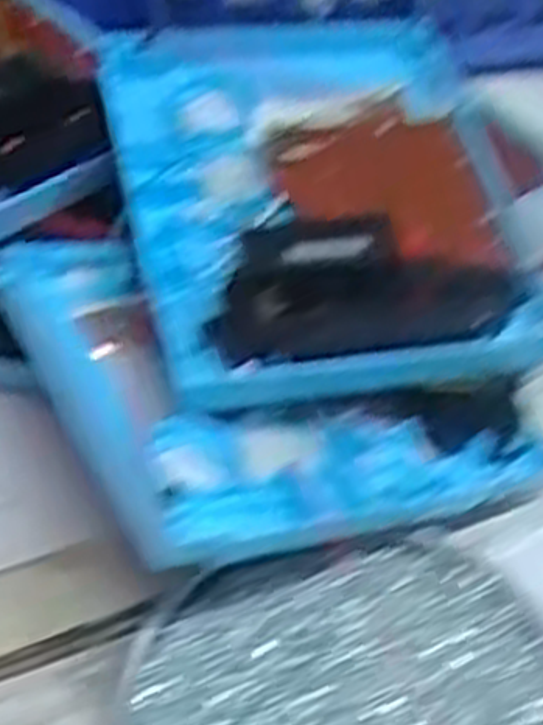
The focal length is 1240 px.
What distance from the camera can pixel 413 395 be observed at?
40.6 cm

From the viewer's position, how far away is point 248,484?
0.377m

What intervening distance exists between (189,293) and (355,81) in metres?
0.137

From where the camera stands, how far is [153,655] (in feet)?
1.254

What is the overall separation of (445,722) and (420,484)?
7.8 cm

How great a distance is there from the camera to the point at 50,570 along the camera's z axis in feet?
1.340

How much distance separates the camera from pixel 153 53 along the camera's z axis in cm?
46.9

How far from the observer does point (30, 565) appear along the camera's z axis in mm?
409

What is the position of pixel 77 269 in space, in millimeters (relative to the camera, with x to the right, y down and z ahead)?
(-65, -31, 421)

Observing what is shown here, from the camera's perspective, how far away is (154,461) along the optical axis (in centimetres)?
38.7

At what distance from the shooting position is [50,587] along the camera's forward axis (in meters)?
0.405

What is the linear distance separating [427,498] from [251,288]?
0.095 metres

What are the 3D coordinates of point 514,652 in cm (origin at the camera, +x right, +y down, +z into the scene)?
(7.6, 9.1, 38.6)

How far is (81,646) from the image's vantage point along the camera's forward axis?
39.9 cm

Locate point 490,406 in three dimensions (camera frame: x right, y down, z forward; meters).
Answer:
(0.075, 0.015, 0.421)

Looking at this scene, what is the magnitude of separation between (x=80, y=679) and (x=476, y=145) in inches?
9.37

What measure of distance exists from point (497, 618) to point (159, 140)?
20.3 cm
